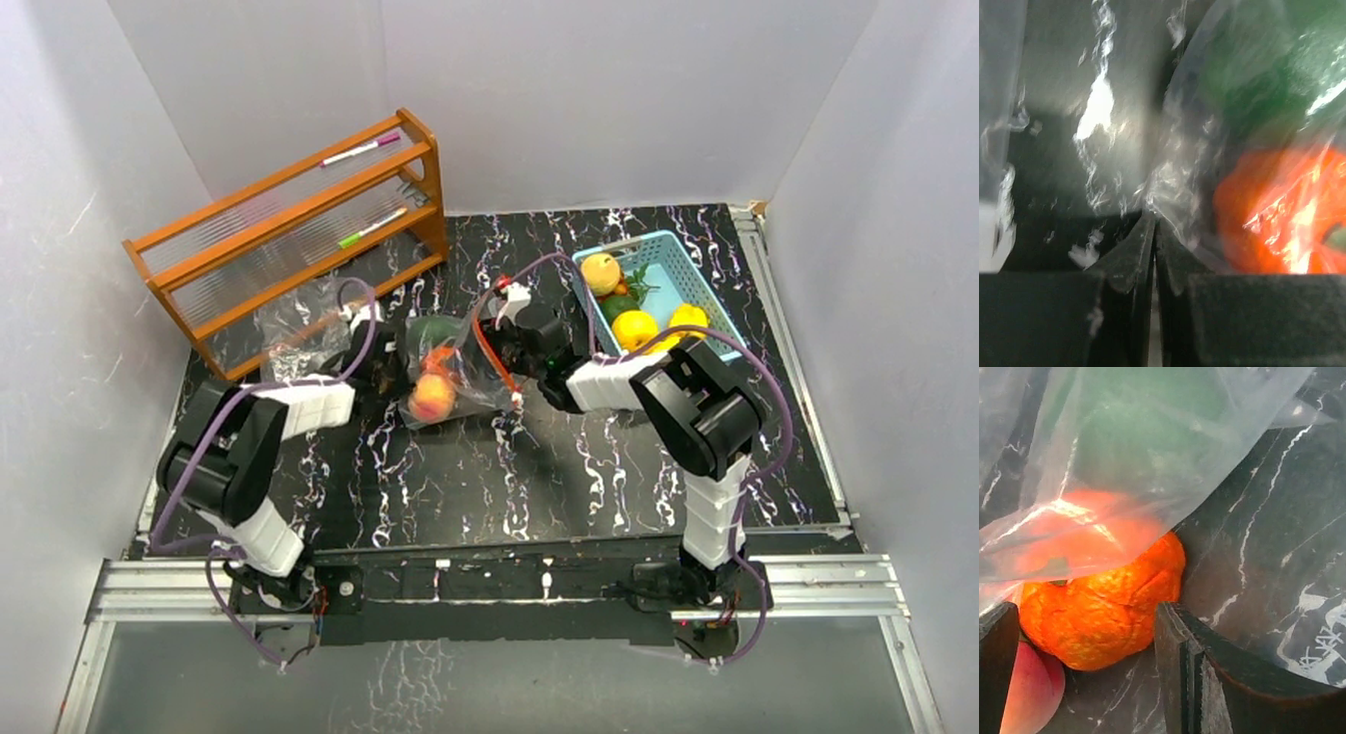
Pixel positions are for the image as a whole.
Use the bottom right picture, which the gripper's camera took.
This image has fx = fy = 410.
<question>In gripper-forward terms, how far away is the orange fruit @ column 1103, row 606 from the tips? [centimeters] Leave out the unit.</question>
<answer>1.1</answer>
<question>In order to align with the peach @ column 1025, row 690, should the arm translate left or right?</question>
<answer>left</answer>
